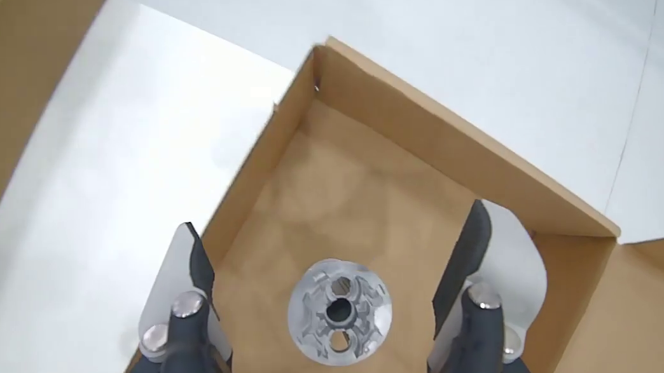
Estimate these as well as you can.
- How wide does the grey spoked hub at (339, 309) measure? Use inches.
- 2.3 inches
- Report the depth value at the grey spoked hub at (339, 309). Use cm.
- 16.8 centimeters
